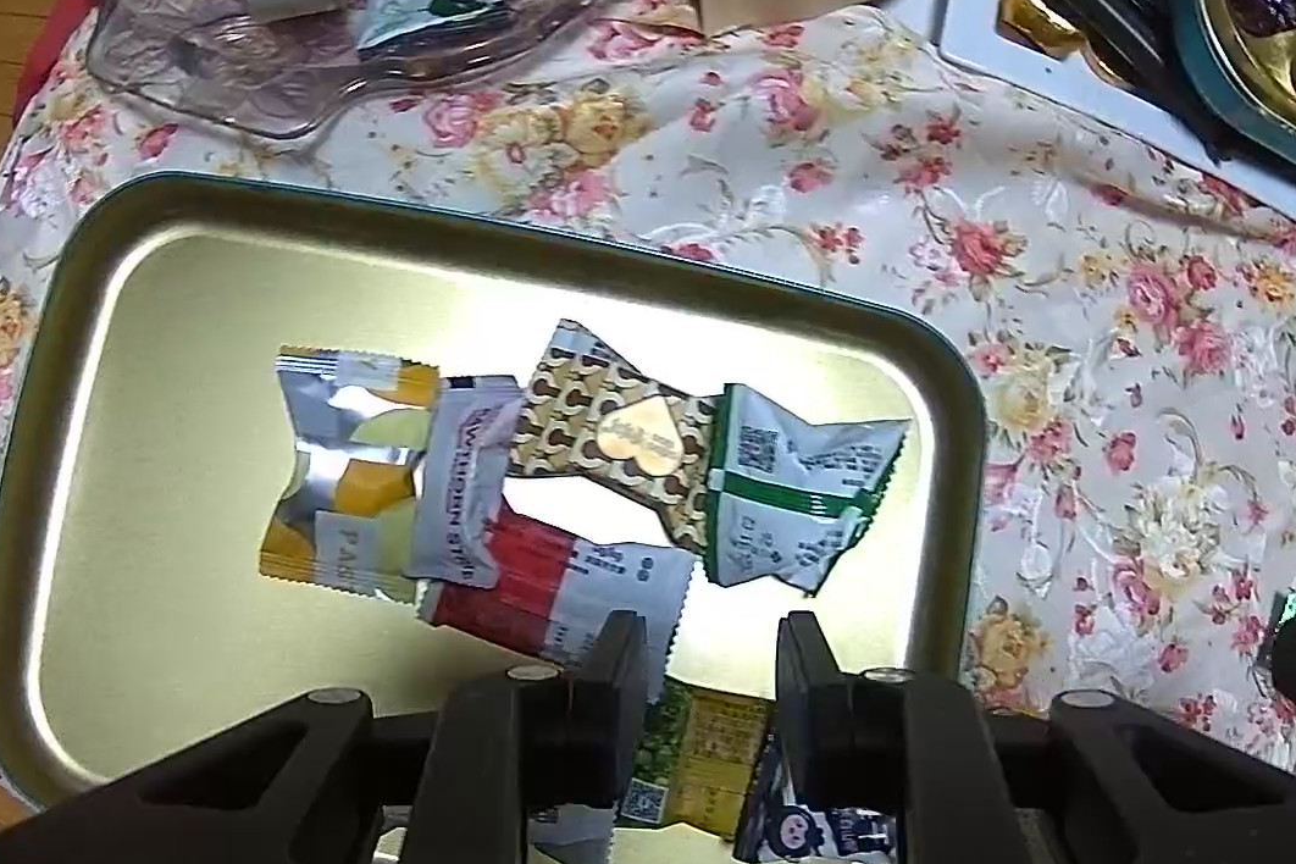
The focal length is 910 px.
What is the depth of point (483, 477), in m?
0.264
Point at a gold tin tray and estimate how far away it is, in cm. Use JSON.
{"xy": [138, 603], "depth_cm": 25.1}
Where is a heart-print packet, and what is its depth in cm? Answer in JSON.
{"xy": [608, 438], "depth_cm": 27.4}
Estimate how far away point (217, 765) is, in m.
0.076
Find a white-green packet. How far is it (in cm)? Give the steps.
Location: (797, 499)
Endpoints: (707, 480), (872, 516)
Span in the image = sqrt((872 - 707)**2 + (516 - 480)**2) = 169 px
Real span ~ 5.4 cm
Depth = focal length * real span / span in the image = 910 * 5.4 / 169 = 29.1 cm
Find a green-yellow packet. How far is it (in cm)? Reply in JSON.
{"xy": [699, 749], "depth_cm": 26.9}
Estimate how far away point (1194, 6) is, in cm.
29.9
